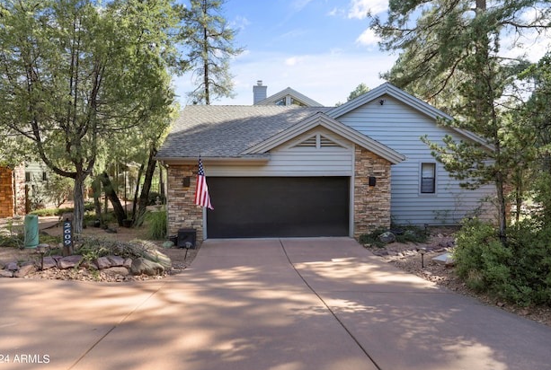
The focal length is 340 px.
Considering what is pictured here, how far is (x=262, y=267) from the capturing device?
739 centimetres

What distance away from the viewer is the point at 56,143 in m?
8.08

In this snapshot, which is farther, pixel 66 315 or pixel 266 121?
pixel 266 121

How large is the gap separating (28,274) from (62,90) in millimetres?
3972

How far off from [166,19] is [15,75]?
3.98 metres

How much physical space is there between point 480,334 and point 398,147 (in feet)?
29.4

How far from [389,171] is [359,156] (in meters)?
1.07

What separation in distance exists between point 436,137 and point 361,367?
35.8ft

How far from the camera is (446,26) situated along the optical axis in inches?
563

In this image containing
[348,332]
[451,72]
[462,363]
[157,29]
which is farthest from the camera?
[451,72]

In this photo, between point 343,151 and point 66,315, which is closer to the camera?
point 66,315

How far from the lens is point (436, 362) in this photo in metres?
3.38

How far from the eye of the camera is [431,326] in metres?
4.26

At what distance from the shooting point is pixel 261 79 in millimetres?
19725

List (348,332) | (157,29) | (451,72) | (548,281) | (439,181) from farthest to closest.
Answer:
1. (451,72)
2. (439,181)
3. (157,29)
4. (548,281)
5. (348,332)

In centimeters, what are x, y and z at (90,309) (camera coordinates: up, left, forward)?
(-167, 249, 456)

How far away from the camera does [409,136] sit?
12.2 m

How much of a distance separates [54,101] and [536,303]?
31.4 ft

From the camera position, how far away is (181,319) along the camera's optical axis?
14.2ft

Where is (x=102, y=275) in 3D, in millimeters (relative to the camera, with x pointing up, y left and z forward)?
(-1647, 3150, 6182)

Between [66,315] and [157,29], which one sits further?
[157,29]

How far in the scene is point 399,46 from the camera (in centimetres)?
1627

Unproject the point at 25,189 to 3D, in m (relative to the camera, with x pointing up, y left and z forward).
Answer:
(-0.18, 11.44, 15.46)
